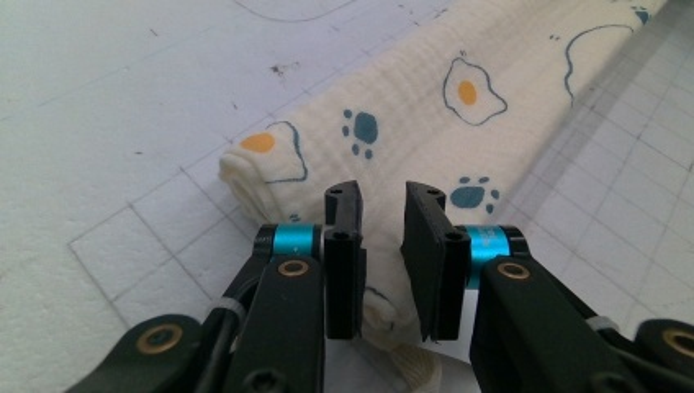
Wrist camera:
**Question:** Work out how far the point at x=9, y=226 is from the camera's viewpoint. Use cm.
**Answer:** 10.6

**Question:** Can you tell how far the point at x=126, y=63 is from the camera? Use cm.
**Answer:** 14.4

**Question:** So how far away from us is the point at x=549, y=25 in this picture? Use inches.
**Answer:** 6.7

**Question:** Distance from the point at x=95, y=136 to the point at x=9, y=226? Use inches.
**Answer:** 1.5

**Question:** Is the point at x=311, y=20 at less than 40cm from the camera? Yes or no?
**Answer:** yes

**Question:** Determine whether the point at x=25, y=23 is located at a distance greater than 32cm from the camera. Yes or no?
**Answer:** no

